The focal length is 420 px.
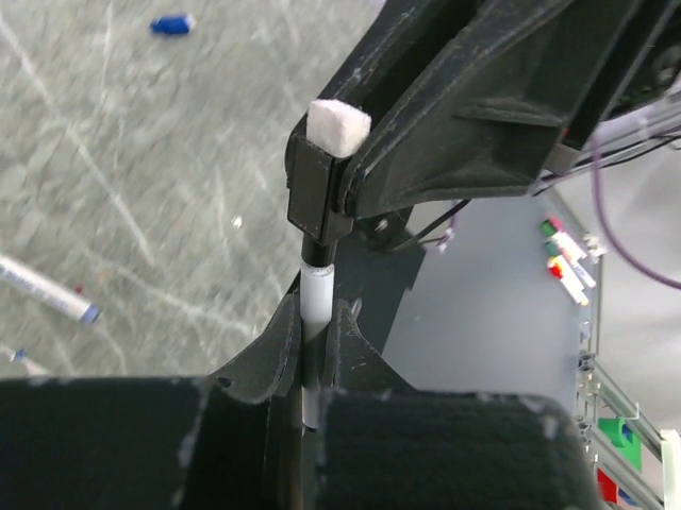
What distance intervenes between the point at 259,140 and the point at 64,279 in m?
0.21

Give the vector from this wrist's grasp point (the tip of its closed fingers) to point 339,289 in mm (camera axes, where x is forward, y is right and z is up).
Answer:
(261, 7, -14)

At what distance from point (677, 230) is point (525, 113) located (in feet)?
3.16

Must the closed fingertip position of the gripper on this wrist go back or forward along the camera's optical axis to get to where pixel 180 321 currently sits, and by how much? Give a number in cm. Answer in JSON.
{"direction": "forward", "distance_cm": 16.4}

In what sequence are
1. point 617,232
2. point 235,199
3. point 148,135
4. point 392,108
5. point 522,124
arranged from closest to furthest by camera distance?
point 392,108 → point 522,124 → point 148,135 → point 235,199 → point 617,232

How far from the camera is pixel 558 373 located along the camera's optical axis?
63.5 centimetres

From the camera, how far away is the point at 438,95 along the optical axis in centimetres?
8.8

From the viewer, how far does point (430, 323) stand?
1.573 ft

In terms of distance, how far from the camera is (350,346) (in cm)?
9.6

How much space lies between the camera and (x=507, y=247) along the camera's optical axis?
2.081ft

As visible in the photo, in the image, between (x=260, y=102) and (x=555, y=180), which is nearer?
(x=260, y=102)

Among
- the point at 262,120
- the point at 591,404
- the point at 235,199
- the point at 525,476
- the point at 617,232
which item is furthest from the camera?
the point at 617,232

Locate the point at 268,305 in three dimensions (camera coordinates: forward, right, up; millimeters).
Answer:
(363, -61, -42)

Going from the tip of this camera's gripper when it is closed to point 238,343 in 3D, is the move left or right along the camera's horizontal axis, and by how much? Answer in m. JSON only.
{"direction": "left", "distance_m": 0.075}

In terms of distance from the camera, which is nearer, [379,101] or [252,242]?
[379,101]

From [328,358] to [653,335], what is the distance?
4.249 ft

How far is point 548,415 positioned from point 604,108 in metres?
0.13

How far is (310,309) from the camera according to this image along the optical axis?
115 mm

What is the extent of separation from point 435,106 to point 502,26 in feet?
0.08

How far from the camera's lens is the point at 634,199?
0.82 metres

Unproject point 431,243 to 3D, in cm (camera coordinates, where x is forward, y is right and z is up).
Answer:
(51.9, 11.5, 1.7)

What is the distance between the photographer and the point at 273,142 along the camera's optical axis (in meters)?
0.41

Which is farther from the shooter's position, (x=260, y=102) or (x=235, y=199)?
(x=260, y=102)

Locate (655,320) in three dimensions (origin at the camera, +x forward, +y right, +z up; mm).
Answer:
(1034, 796, -157)

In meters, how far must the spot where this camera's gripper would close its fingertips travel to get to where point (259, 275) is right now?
0.23

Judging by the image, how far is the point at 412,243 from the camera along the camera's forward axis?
48.6 centimetres

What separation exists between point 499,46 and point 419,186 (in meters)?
0.04
